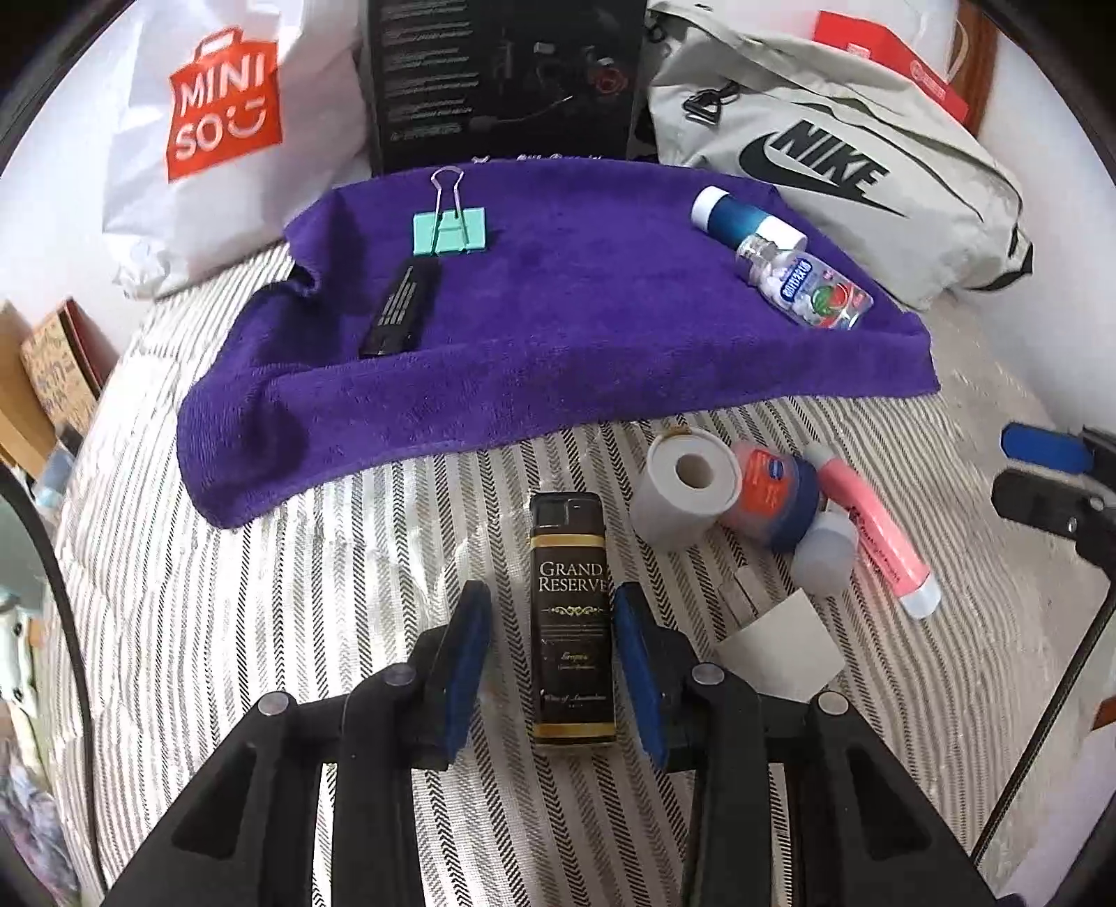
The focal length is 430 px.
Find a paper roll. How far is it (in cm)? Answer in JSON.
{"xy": [688, 489], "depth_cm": 11.6}
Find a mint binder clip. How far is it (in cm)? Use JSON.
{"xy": [452, 231], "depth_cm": 20.7}
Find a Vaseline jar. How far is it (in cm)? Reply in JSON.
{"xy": [771, 499], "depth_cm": 12.8}
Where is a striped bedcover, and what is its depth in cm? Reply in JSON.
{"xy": [280, 628], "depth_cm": 11.5}
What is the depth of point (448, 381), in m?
0.129
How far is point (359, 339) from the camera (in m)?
0.173
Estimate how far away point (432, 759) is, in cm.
6.5
